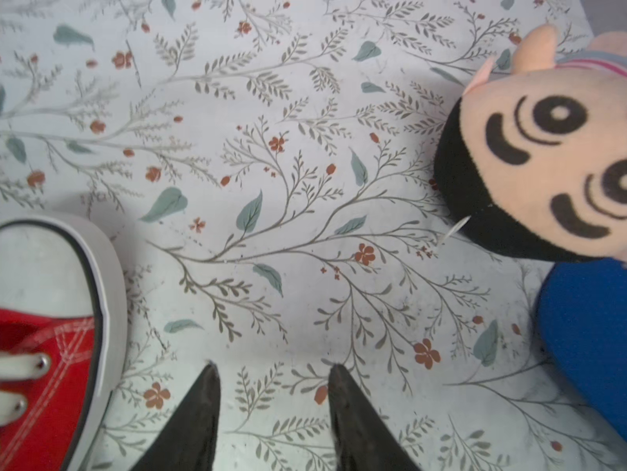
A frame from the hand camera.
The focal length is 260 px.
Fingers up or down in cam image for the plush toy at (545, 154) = up
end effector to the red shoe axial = 16 millimetres
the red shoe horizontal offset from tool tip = left: 117 millimetres
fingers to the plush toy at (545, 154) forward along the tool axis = 83 millimetres
